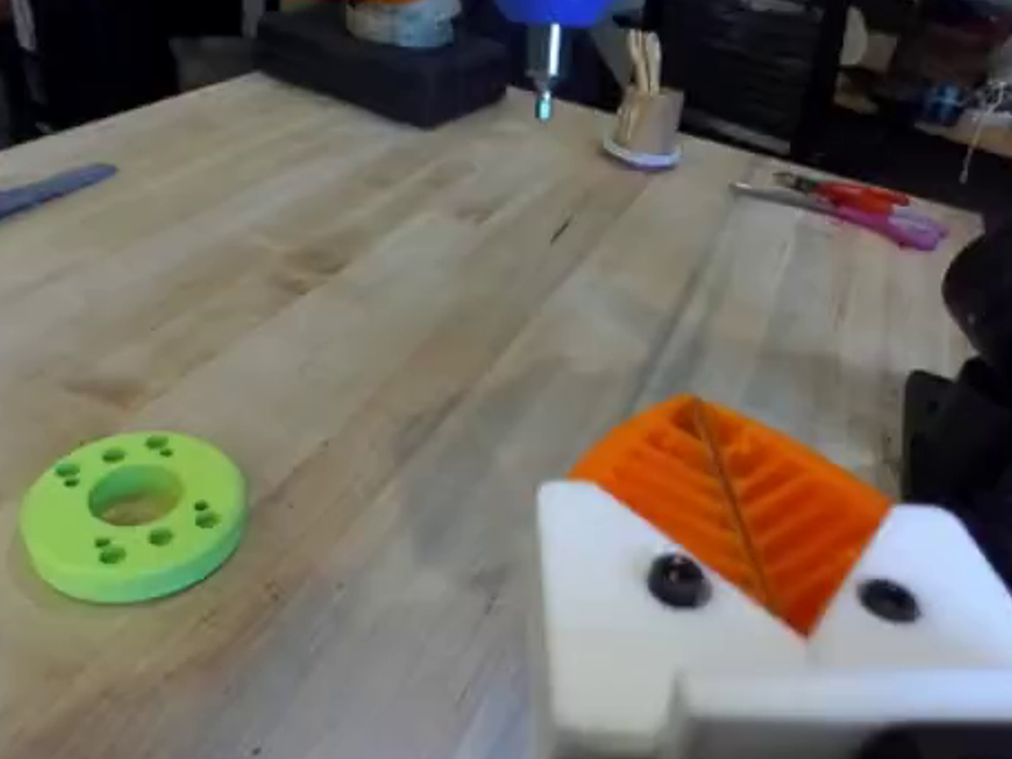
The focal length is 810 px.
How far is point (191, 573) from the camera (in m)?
0.331
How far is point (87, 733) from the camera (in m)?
0.282
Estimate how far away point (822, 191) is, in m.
0.809
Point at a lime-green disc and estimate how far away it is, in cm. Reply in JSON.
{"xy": [134, 509], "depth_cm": 36.1}
